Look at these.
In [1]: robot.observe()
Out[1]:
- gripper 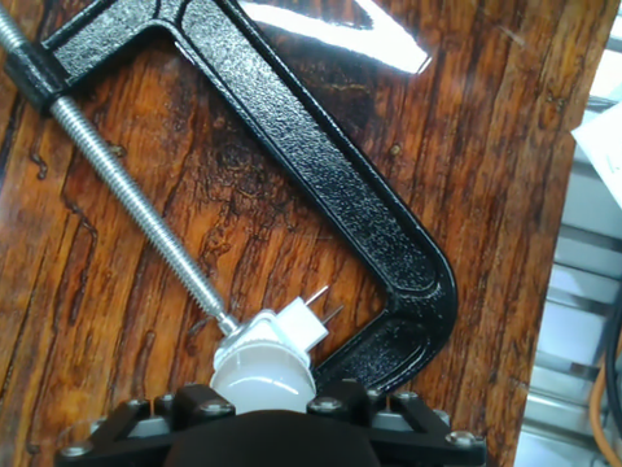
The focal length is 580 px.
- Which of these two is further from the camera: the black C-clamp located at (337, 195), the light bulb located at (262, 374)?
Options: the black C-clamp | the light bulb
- the black C-clamp
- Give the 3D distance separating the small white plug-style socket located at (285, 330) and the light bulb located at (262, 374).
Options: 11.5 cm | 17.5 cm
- 11.5 cm
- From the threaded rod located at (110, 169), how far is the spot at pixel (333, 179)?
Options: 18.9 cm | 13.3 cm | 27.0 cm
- 13.3 cm
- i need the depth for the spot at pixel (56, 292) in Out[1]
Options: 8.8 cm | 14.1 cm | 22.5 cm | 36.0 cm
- 36.0 cm
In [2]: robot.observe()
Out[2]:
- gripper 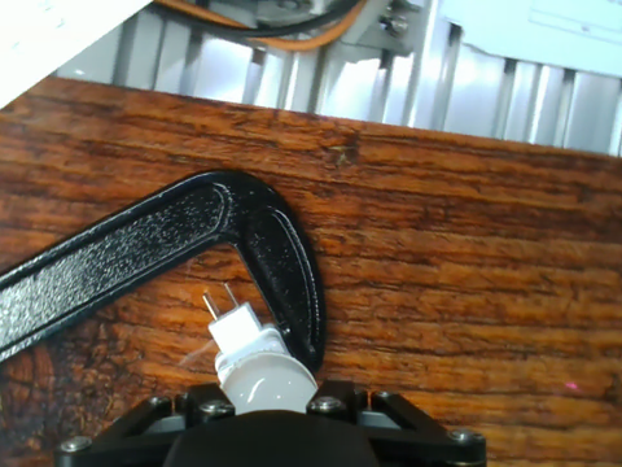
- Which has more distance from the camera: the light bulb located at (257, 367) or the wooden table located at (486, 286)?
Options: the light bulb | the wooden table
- the wooden table
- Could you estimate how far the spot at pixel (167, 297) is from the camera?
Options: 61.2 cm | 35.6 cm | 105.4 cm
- 35.6 cm
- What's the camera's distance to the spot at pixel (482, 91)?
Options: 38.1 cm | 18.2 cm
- 38.1 cm
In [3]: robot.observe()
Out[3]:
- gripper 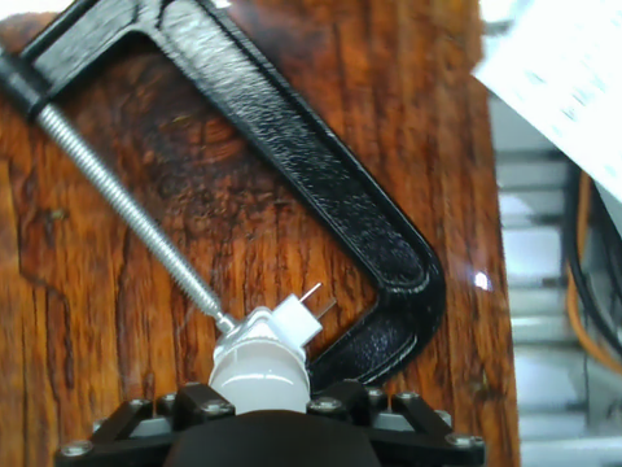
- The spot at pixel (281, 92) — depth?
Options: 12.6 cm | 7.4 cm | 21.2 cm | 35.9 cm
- 35.9 cm
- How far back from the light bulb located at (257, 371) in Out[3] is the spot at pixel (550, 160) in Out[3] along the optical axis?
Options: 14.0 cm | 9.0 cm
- 14.0 cm
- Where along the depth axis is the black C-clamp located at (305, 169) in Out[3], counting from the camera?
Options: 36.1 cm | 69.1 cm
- 36.1 cm
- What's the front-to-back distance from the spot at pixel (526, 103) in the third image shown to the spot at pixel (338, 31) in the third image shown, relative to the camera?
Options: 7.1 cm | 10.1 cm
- 7.1 cm
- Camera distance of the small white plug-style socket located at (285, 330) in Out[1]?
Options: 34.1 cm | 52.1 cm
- 34.1 cm
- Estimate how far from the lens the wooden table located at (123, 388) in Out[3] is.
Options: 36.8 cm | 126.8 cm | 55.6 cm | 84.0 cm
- 36.8 cm
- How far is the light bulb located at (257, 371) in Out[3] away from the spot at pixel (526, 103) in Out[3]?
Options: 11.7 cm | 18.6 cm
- 18.6 cm
